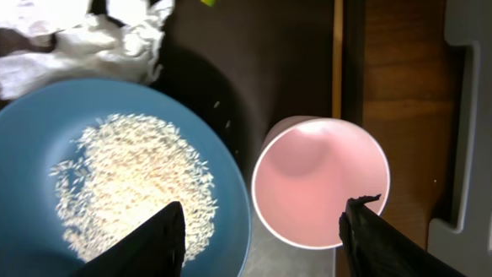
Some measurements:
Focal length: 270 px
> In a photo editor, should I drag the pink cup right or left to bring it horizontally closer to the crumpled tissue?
Left
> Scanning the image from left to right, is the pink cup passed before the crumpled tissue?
No
